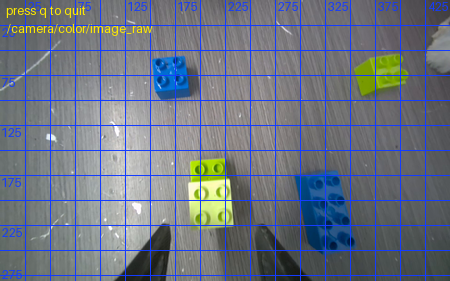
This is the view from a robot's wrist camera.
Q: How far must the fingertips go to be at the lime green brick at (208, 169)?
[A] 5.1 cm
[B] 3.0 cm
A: [A] 5.1 cm
